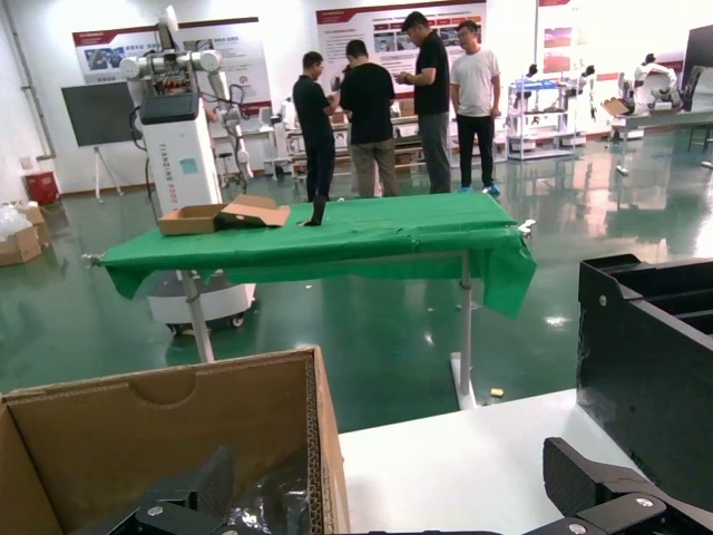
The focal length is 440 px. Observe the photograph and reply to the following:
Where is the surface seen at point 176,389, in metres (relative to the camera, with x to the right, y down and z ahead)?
(-0.134, 0.094, 0.328)

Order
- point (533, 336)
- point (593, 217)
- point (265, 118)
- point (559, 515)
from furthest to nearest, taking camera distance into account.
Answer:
point (265, 118) > point (593, 217) > point (533, 336) > point (559, 515)

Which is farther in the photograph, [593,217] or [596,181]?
[596,181]

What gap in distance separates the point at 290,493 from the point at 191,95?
2.294 meters

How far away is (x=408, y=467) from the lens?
1.395 feet

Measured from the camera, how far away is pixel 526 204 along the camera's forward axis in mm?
4241

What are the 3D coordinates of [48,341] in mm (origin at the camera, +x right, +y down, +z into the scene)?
(-1718, 427, 2429)

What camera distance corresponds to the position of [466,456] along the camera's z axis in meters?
0.430

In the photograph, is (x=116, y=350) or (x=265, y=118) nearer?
(x=116, y=350)

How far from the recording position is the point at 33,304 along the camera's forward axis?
2.975 metres

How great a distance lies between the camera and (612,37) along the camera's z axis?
275.03 inches

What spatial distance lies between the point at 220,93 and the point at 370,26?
17.653ft

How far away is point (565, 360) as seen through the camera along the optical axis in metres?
1.812

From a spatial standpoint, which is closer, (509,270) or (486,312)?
(509,270)

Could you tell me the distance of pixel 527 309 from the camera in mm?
2263

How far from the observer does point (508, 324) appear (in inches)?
83.71

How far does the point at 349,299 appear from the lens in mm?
2589

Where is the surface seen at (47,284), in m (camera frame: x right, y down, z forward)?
(-2.348, 0.148, 3.309)

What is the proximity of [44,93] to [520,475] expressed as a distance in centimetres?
791.9

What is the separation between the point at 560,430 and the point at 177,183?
2179 millimetres

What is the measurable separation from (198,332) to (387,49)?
668.0 centimetres

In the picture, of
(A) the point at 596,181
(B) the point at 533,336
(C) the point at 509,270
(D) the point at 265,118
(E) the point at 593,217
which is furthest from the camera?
(D) the point at 265,118

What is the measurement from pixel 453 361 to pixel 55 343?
84.50 inches
